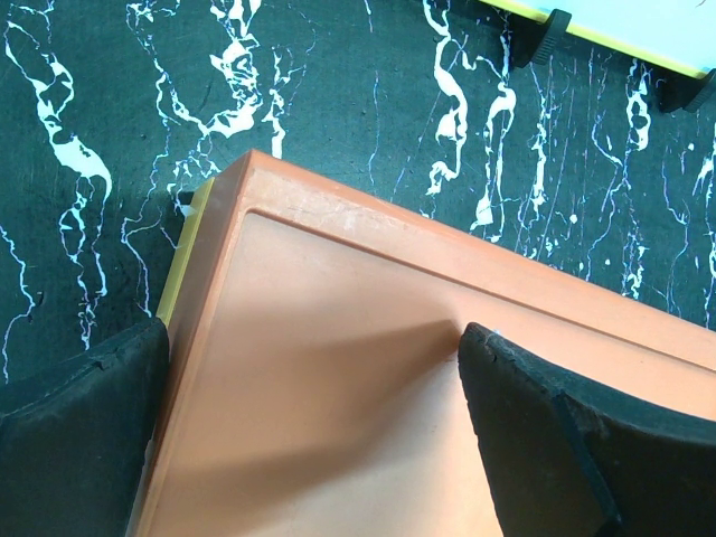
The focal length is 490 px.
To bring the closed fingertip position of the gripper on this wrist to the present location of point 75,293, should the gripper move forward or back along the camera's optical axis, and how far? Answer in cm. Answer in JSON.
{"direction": "forward", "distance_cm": 8.3}

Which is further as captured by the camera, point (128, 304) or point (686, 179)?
point (686, 179)

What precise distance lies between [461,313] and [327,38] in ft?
0.648

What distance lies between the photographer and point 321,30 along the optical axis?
0.275 m

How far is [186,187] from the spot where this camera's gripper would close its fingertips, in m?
0.143

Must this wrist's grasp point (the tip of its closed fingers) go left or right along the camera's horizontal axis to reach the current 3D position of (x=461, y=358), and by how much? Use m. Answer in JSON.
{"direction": "right", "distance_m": 0.046}

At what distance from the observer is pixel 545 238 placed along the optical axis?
0.355 m

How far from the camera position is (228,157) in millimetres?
259

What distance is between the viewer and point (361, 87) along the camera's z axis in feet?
0.945

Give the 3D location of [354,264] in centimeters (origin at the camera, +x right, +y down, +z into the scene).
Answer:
(-0.1, -0.1, 13.7)

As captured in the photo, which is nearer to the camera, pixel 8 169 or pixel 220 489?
pixel 220 489

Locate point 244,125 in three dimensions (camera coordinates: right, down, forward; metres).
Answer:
(-0.062, -0.078, 0.261)

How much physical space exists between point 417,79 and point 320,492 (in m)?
0.249

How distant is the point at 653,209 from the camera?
0.399 meters

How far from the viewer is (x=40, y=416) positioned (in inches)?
2.97

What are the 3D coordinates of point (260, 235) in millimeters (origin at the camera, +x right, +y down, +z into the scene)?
(-26, -9, 126)

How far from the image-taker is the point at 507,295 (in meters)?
0.155

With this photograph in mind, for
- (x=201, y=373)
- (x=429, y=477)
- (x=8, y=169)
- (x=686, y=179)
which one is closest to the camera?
(x=201, y=373)

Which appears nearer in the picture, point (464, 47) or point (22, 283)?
point (22, 283)

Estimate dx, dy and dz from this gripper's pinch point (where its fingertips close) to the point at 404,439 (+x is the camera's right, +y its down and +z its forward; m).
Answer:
(0.028, 0.034, 0.002)

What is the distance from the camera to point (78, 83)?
0.741ft

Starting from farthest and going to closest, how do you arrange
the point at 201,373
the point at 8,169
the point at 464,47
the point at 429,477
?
1. the point at 464,47
2. the point at 8,169
3. the point at 429,477
4. the point at 201,373

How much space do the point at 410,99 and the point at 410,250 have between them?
0.190m

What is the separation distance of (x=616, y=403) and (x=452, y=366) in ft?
0.221

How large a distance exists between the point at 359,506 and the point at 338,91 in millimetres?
222

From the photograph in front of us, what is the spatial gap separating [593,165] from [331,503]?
32.4cm

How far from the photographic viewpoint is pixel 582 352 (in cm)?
17.5
